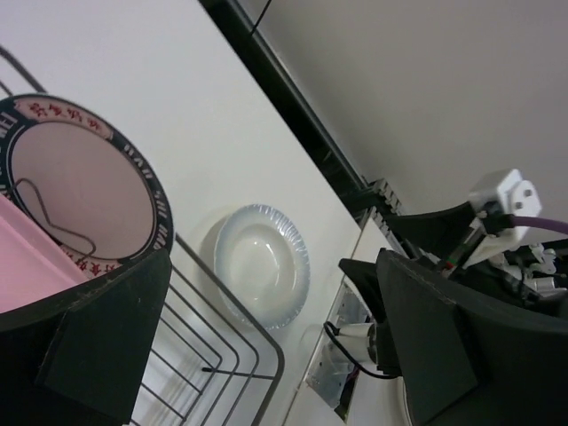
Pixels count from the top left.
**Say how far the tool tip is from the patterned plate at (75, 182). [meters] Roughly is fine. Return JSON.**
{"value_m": 0.23}

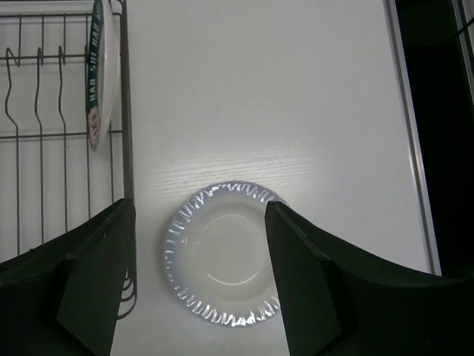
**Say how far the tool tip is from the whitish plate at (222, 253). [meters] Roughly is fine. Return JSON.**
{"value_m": 0.33}

